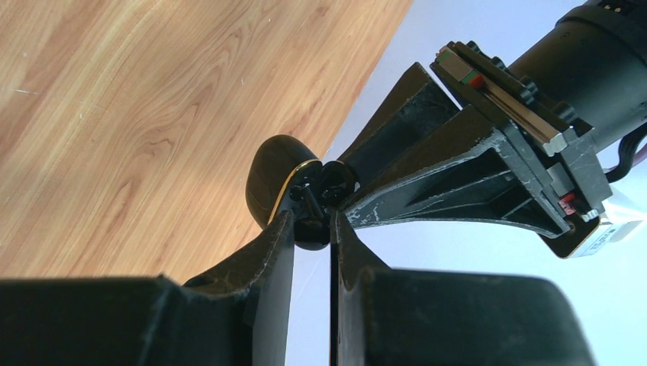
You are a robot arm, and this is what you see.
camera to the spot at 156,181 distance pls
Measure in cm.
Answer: ~28.6 centimetres
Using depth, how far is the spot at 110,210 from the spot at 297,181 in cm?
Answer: ~19.3 centimetres
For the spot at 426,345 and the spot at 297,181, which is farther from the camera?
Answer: the spot at 297,181
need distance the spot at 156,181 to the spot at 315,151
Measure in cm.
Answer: ~31.0 centimetres
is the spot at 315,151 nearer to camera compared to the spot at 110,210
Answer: no
